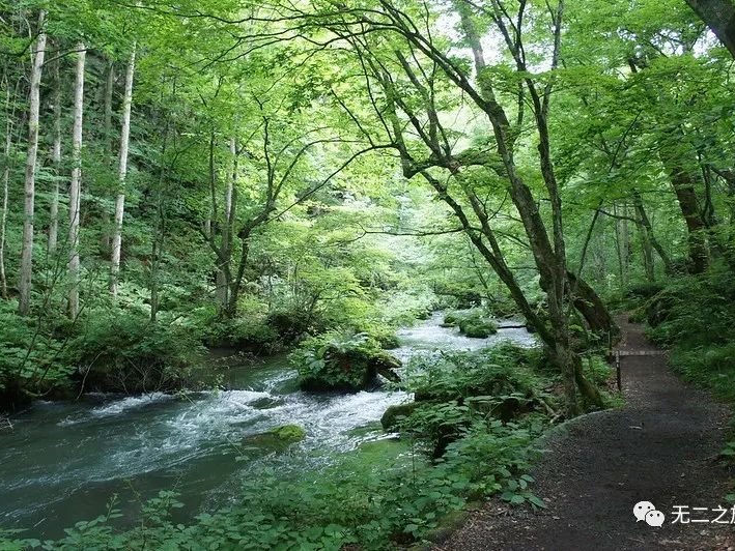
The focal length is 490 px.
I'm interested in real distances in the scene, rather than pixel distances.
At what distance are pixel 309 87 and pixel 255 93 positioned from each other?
7428mm

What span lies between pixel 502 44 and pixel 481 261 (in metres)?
9.32

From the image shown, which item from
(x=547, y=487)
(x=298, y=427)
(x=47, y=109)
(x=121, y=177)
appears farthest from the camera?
(x=47, y=109)

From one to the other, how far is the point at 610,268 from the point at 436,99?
23.4m

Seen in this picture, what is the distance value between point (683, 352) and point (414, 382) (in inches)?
235

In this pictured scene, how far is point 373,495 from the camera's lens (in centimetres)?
465

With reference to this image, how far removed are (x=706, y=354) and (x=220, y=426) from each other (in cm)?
920

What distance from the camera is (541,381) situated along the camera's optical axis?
345 inches

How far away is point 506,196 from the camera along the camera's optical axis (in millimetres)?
8221

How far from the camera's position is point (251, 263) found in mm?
22537

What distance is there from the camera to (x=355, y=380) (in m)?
12.4

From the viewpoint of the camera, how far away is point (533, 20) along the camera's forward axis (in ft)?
30.5

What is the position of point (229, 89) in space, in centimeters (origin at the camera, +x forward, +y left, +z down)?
(1434, 405, -547)

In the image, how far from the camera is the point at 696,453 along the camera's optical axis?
518cm

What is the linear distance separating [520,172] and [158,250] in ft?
37.5

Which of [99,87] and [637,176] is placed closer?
[637,176]

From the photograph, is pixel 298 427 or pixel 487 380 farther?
pixel 298 427

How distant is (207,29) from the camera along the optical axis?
672cm

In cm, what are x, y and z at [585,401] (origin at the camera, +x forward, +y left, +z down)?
(720, -319, 185)

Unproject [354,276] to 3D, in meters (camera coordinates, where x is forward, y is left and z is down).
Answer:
(17.78, 0.49, 0.02)

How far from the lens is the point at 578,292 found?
40.4 feet

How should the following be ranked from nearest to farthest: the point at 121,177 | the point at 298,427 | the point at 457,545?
the point at 457,545
the point at 298,427
the point at 121,177

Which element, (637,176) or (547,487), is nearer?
(547,487)
